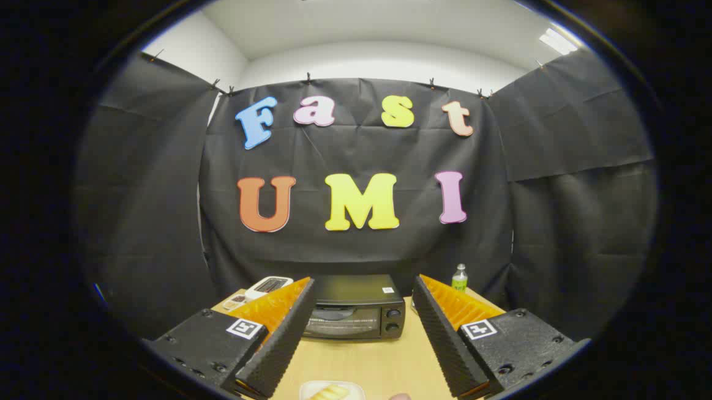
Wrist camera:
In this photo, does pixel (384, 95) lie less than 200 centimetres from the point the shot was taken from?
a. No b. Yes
b

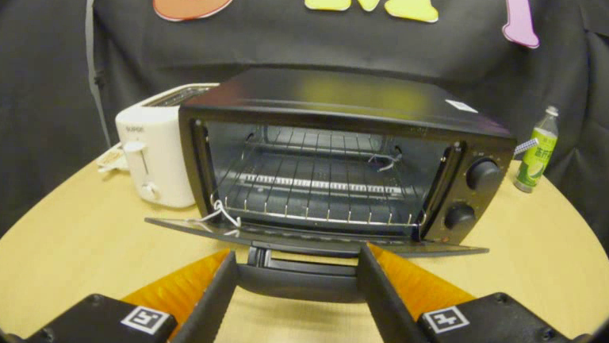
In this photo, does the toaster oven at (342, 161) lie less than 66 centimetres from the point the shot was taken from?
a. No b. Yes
b

